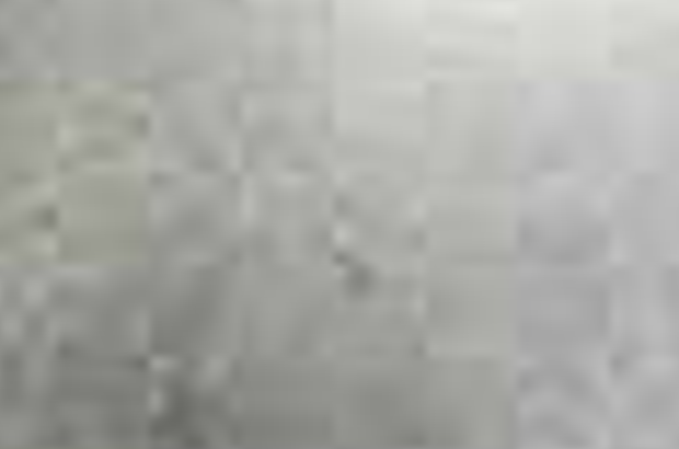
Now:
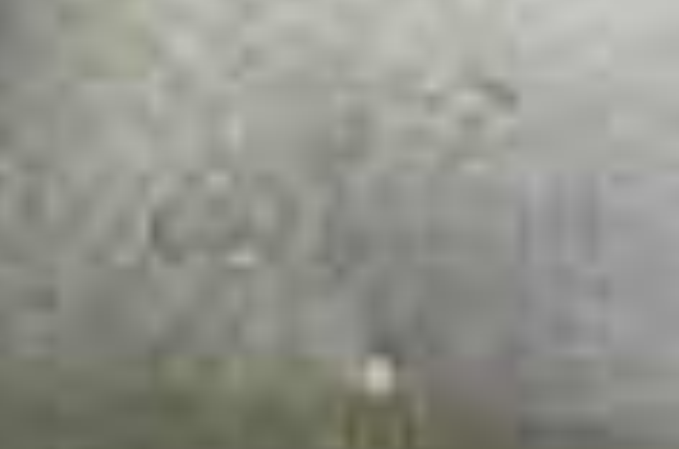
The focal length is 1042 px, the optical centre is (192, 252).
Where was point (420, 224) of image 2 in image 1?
[266, 407]
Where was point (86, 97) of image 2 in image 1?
out of view
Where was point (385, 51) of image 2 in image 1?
[243, 212]
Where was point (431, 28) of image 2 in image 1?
[291, 193]
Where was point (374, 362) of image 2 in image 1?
out of view
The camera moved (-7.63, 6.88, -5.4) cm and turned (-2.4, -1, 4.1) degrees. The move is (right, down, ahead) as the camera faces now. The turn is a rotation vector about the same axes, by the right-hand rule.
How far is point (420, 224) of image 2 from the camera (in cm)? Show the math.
Same point in image 1: (266, 407)
Lens distortion: small
With the camera's turn undone = (266, 407) rotated by (2.4, 1, -4.1) degrees = (293, 357)
Shift in y = 357 - 224 = 133 px
Pixels from centre = 357 - 252 = 105 px
Depth = (focal length · move down - pixels from centre · move ahead) / shift = (1042 · 6.88 - 105 · (-5.4)) / 133 = (7168.96 - (-567)) / 133 = 7735.96 / 133 = 58.2 cm
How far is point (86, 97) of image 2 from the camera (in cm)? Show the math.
Same point in image 1: out of view, so can't triangulate
Depth by eye ≈ 70.9 cm
